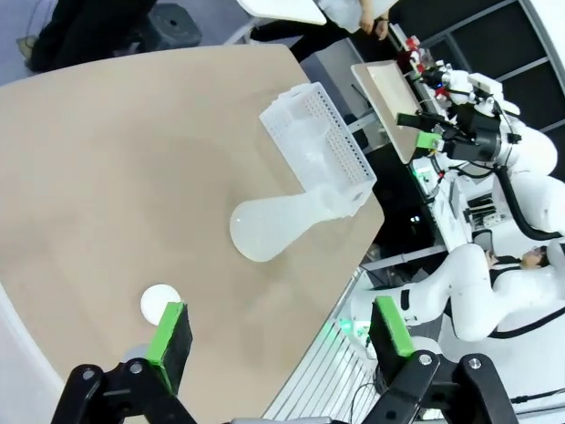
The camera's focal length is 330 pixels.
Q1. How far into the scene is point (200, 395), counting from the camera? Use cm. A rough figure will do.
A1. 38 cm.

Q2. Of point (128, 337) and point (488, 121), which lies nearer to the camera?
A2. Point (128, 337).

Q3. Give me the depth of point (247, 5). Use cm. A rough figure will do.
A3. 83 cm.

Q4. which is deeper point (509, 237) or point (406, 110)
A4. Point (509, 237).

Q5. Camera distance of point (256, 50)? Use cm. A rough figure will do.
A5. 76 cm.

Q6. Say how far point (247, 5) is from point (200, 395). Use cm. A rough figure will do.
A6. 96 cm.

